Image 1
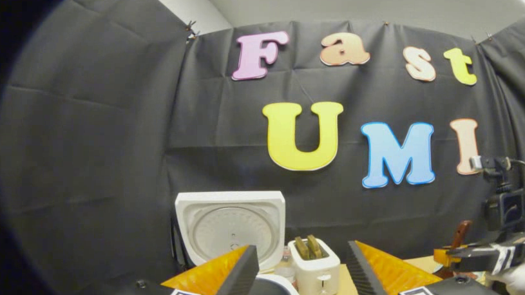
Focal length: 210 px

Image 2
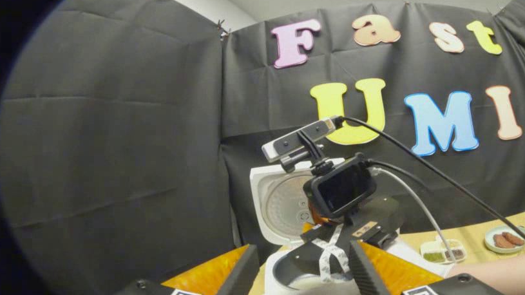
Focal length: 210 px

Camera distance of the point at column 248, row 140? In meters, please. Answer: 1.037 metres
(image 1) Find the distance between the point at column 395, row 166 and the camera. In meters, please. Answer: 0.761 metres
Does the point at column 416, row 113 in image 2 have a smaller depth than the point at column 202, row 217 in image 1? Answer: no
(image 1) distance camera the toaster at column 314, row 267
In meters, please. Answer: 0.495 metres
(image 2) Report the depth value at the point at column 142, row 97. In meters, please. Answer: 0.713 metres
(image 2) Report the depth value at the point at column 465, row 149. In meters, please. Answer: 0.594 metres
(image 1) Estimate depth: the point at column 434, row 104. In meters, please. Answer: 0.729 metres
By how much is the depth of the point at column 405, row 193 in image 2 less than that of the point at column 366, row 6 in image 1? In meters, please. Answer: 0.760 metres
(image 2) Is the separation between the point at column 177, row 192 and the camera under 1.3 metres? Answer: yes
